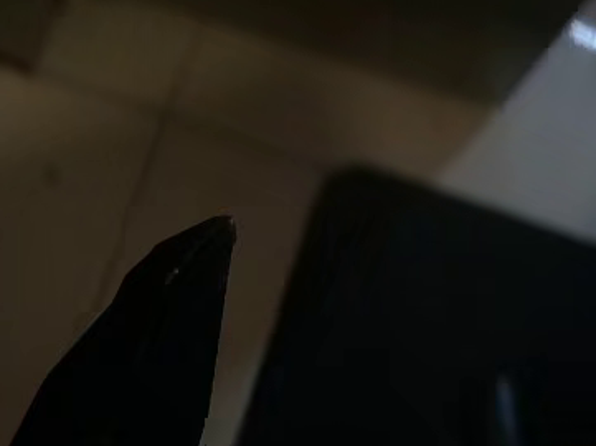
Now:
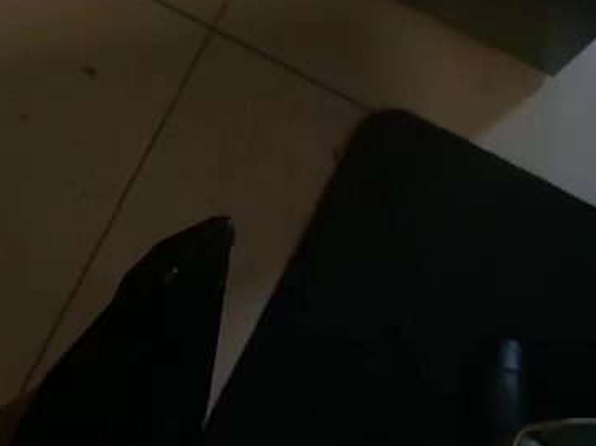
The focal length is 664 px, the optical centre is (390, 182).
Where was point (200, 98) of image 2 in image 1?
[164, 183]
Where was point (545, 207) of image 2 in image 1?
[516, 235]
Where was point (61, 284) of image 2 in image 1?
hidden
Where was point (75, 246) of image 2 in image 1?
[63, 348]
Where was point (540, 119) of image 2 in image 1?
[497, 150]
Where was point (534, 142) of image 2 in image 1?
[494, 174]
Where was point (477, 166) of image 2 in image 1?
[444, 205]
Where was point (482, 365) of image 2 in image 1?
[480, 401]
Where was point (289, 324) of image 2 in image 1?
[285, 391]
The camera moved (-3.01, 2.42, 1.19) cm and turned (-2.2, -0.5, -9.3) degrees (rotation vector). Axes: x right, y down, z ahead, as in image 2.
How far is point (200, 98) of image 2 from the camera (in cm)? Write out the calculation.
In image 1: (164, 183)
Lens distortion: small
With the camera's turn undone = (164, 183) rotated by (2.2, 0.5, 9.3) degrees = (175, 122)
Parallax in x = 175 - 200 = -25 px
Pixels from centre = 175 - 390 = -215 px
Depth = (focal length * move right - pixels from centre * move ahead) / parallax = (664 * (-3.01) - (-215) * 1.19) / (-25) = (-1998.64 - (-255.85)) / (-25) = -1742.79 / (-25) = 69.7 cm
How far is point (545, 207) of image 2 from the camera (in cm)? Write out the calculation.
In image 1: (516, 235)
Lens distortion: small
With the camera's turn undone = (516, 235) rotated by (2.2, 0.5, 9.3) degrees = (513, 230)
Parallax in x = 513 - 545 = -32 px
Pixels from centre = 513 - 390 = 123 px
Depth = (focal length * move right - pixels from centre * move ahead) / parallax = (664 * (-3.01) - 123 * 1.19) / (-32) = (-1998.64 - 146.37) / (-32) = -2145.01 / (-32) = 67.0 cm
